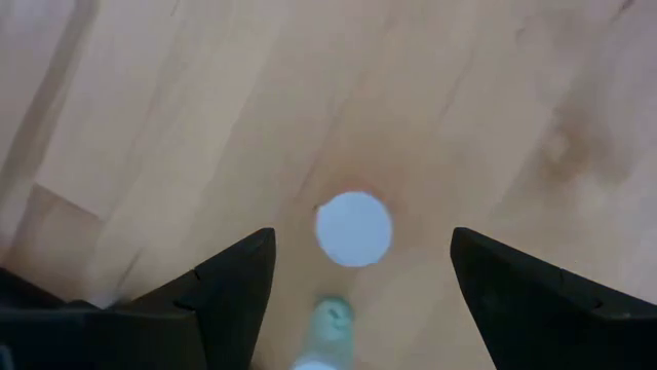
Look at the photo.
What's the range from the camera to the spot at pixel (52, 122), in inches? Somewhere near 7 inches.
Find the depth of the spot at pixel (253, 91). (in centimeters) Its depth is about 17 centimeters.
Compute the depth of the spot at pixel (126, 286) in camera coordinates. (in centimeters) About 19 centimeters.
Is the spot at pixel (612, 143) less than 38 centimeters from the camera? yes
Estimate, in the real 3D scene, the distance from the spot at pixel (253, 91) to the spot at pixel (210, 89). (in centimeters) Somewhere around 2 centimeters.
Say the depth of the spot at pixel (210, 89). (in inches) Around 7 inches.
